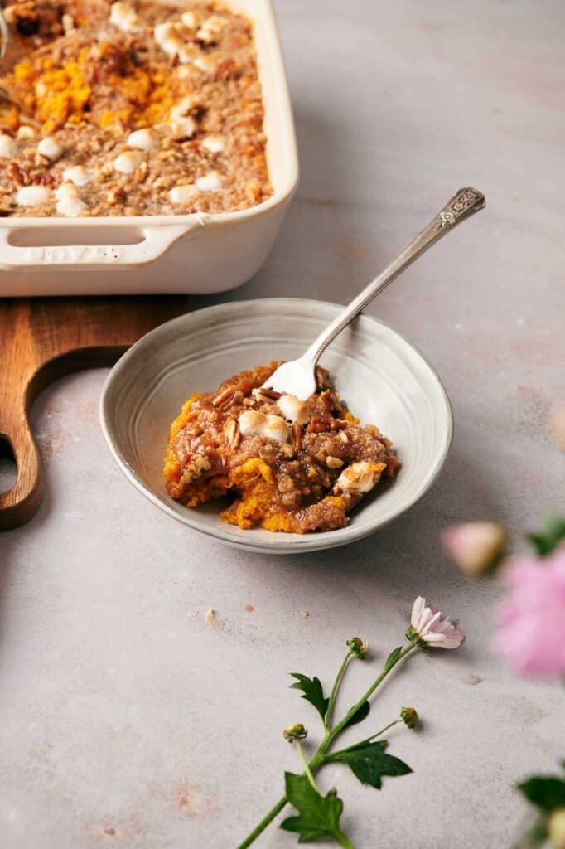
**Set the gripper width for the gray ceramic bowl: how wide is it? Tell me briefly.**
In reality, the gray ceramic bowl is 16.9 cm wide.

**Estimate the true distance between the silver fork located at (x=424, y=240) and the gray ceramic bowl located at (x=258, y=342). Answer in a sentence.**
Measured point to point, the silver fork located at (x=424, y=240) and the gray ceramic bowl located at (x=258, y=342) are 9.6 cm apart.

